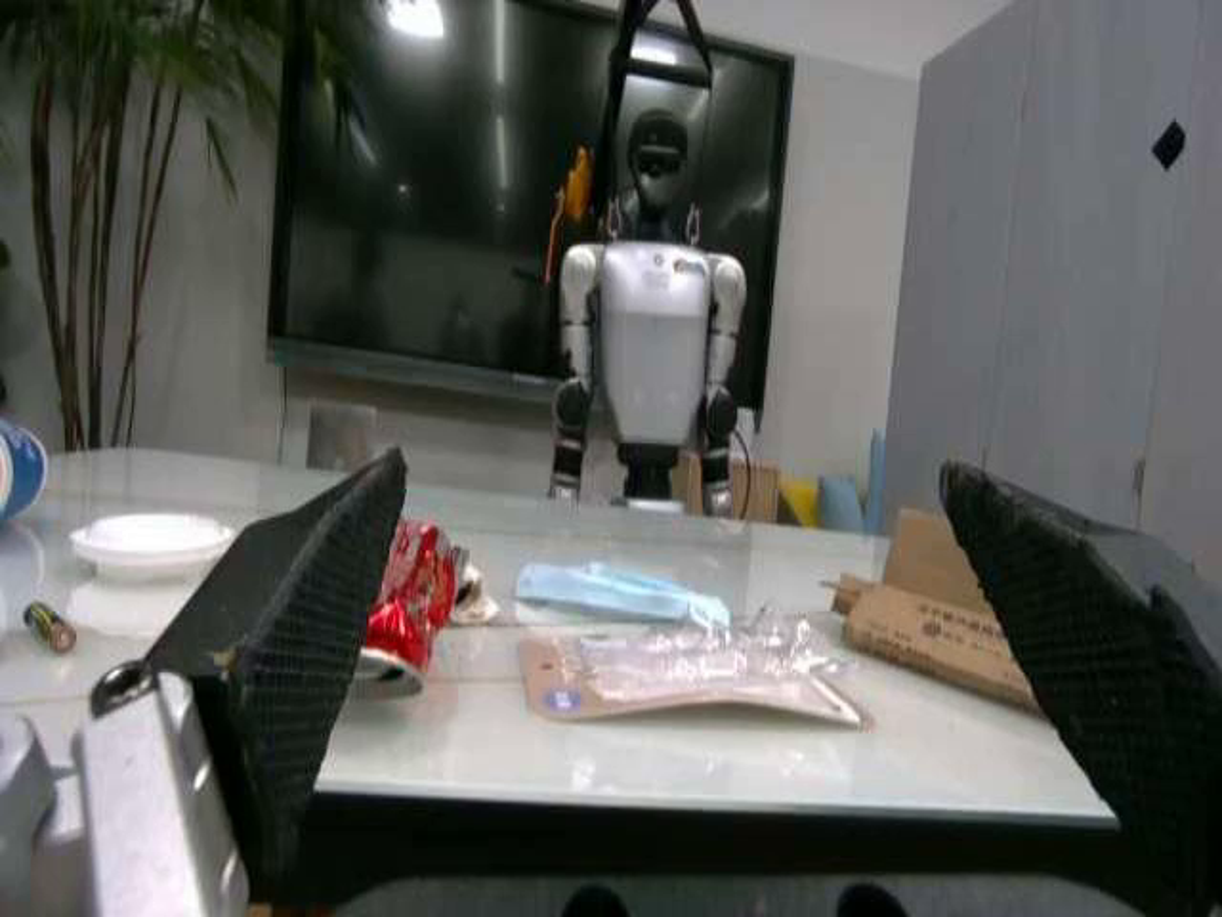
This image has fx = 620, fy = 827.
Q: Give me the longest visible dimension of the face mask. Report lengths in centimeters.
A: About 16.8 cm.
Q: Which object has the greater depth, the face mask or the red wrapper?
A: The face mask.
